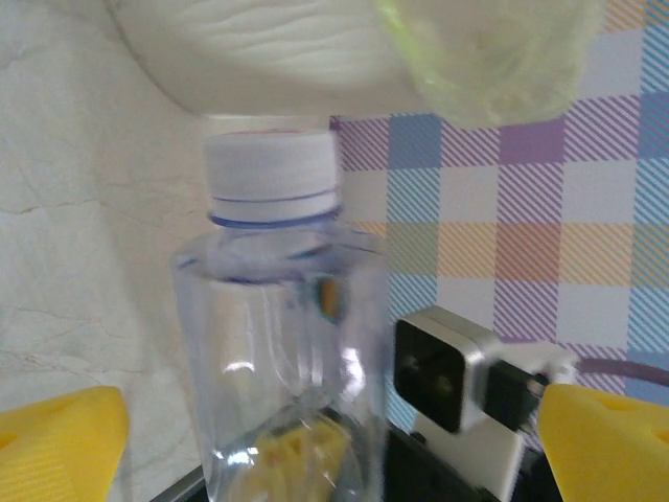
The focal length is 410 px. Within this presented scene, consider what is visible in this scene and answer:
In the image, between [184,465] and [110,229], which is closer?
[110,229]

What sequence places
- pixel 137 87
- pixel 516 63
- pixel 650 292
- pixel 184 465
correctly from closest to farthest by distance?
pixel 516 63 < pixel 137 87 < pixel 184 465 < pixel 650 292

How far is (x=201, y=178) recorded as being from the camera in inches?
15.09

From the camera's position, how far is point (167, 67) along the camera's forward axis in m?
0.310

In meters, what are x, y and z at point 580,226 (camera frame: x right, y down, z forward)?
(0.364, -0.037, 0.588)

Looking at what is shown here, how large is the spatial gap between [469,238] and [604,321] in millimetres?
220

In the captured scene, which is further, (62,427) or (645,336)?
(645,336)

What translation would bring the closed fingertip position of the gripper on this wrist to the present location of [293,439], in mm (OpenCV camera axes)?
(-16, 46, 84)

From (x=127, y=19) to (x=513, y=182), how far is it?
54.2 cm

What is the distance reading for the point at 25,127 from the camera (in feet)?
0.793

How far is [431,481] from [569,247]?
532 mm

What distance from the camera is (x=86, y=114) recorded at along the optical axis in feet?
0.905

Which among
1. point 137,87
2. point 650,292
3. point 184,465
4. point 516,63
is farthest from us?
point 650,292

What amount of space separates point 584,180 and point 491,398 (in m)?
0.542

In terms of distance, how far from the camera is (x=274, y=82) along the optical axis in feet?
0.960

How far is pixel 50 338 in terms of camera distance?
260 millimetres

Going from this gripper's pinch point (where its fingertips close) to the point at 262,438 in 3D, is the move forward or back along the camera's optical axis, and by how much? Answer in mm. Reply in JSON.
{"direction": "forward", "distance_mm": 85}

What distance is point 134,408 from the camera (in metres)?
0.322

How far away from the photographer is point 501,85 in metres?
0.238

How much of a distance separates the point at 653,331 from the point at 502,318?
194mm

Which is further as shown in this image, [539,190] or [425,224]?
[425,224]

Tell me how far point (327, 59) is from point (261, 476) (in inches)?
9.09

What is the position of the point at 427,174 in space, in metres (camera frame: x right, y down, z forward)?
(0.161, -0.128, 0.670)

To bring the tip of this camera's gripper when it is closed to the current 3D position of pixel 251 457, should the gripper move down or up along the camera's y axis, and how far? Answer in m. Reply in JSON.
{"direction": "down", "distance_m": 0.051}

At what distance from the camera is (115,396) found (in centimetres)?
8.8

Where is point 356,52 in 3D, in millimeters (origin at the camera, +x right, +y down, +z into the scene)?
(17, -119, 243)

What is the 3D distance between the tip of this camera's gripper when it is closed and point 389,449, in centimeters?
11.8
